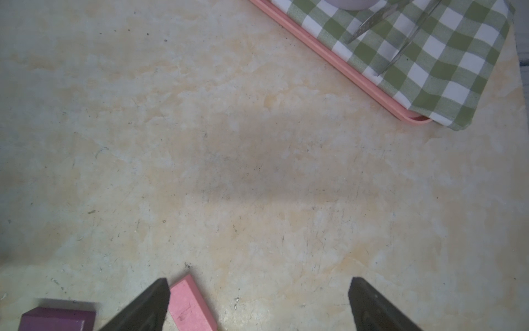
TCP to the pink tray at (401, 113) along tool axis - 16.9 cm.
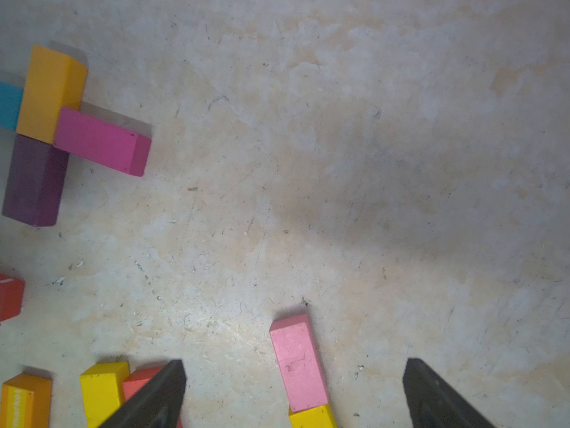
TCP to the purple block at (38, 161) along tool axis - 10.7 cm.
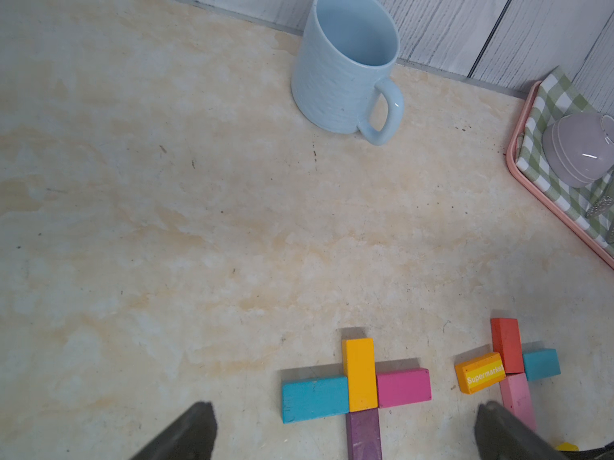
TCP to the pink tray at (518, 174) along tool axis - 34.9 cm.
